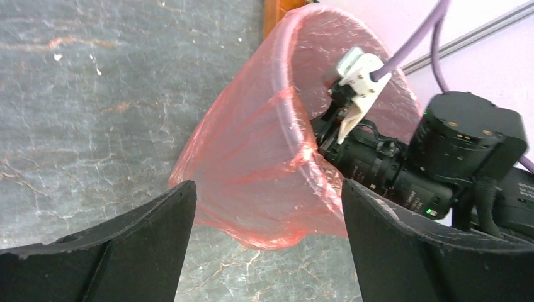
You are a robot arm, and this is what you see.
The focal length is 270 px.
[request] What is the Euclidean distance from the gripper fingertips to the trash bag at (267, 182), in millimetres? A rough figure will do. Reply in plain English.
[reply] Distance from the fingertips to the trash bag at (267, 182): 62 millimeters.
